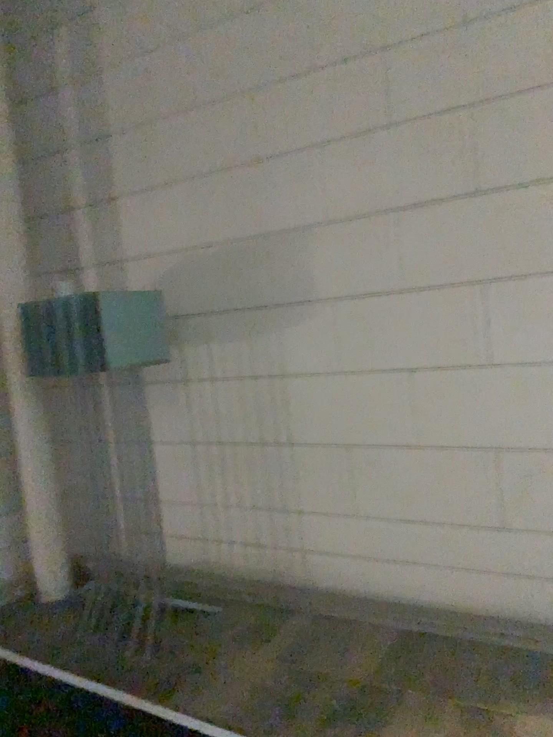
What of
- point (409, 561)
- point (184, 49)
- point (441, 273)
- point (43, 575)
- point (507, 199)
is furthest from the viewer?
point (43, 575)

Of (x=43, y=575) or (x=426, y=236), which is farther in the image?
(x=43, y=575)

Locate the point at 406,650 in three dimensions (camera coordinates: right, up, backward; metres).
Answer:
(0.59, -1.32, -2.79)

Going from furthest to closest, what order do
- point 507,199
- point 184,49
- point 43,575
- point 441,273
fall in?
point 43,575
point 184,49
point 441,273
point 507,199

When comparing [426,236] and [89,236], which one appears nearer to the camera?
[426,236]

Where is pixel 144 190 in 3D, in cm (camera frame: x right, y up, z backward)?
(-82, 106, -381)

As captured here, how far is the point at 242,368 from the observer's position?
3596 mm

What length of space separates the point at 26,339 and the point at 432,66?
8.03ft

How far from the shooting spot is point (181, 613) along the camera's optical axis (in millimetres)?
3344

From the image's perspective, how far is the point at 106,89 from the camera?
3.86m

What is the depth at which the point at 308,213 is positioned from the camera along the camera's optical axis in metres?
3.27

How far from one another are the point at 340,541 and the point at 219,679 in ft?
3.30

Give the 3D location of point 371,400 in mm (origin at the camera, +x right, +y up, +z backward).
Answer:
(505, -209, -3215)

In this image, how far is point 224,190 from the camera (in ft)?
11.5

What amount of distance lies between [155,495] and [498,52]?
3.15 metres

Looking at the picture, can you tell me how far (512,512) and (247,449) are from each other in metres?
1.50

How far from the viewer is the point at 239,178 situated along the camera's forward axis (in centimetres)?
346

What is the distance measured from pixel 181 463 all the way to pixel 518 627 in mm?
2109

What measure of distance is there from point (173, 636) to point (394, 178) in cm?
255

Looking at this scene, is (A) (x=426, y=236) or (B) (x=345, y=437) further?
(B) (x=345, y=437)

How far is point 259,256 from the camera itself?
3453mm

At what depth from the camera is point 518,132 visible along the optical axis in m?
2.71

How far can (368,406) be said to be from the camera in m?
3.23
